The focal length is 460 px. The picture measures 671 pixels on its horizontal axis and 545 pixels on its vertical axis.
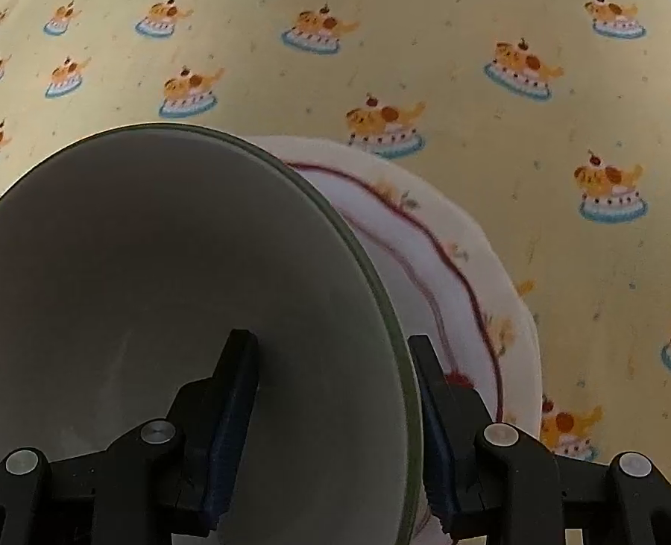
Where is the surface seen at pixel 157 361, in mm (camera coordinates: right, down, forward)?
(-51, 26, 124)

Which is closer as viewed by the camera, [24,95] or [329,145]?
[329,145]

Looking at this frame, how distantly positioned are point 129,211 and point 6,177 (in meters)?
0.243

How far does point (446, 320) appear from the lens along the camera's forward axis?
14.4 cm

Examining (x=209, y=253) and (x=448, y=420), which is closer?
(x=448, y=420)

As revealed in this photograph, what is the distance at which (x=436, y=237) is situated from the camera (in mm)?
156

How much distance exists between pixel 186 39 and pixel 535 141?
8.35 inches

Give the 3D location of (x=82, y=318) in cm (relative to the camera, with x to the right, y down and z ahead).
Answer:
(-7.3, 1.5, 11.9)

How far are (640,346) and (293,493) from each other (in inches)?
6.37

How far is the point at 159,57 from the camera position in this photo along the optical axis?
249 mm

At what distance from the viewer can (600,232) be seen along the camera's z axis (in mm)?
185

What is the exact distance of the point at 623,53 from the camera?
198 millimetres

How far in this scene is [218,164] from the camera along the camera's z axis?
0.272 ft

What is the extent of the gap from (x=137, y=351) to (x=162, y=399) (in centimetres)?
1.6

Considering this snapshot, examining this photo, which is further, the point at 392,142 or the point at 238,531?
the point at 392,142

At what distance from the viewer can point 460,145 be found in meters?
0.204

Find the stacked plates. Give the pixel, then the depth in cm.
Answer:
[480,285], 15.1 cm

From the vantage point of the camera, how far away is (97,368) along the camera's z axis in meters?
0.122
